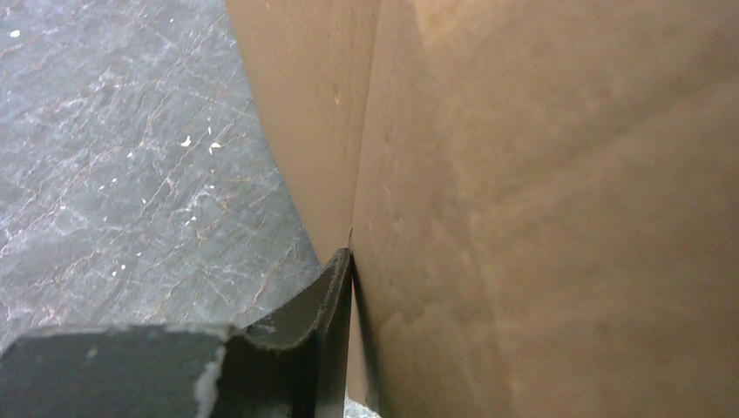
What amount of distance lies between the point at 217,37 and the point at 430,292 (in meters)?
0.411

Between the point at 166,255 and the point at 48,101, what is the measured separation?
0.187 metres

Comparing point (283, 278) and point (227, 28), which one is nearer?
point (283, 278)

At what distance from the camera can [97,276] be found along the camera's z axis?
278 millimetres

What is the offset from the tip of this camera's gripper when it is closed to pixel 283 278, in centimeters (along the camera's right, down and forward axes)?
(-7.1, 3.6, 15.0)

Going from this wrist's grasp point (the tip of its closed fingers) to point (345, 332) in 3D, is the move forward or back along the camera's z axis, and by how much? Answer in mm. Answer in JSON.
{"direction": "back", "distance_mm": 33}

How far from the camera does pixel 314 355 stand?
6.4 cm

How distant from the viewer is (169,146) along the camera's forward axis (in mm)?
331

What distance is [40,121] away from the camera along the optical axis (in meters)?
0.321

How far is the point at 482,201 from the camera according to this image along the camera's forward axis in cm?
6.2

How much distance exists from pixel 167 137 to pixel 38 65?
14.1cm

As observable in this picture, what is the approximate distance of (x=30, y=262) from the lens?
275mm

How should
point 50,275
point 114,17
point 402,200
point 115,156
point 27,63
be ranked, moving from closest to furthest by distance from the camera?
1. point 402,200
2. point 50,275
3. point 115,156
4. point 27,63
5. point 114,17

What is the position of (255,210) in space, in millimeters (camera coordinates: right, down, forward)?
(-101, 0, 319)

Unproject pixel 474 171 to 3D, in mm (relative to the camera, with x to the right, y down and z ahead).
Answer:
(17, -7, 63)

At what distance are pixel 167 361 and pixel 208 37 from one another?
43.4 cm

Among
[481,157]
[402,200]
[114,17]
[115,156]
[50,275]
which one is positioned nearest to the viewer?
[481,157]

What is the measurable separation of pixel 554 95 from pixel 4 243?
378 millimetres

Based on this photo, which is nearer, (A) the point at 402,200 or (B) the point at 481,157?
(B) the point at 481,157

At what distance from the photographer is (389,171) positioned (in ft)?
0.306

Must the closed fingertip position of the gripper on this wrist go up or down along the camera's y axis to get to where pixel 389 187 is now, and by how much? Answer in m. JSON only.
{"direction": "up", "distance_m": 0.024}

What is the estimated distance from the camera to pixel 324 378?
0.076 metres

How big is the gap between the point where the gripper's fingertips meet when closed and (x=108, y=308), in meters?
0.233

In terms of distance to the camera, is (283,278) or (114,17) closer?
(283,278)

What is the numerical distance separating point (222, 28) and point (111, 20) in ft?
0.354

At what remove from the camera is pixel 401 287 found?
9.2 cm

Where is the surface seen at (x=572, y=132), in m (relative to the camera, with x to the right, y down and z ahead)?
(0.026, -0.010, 0.050)
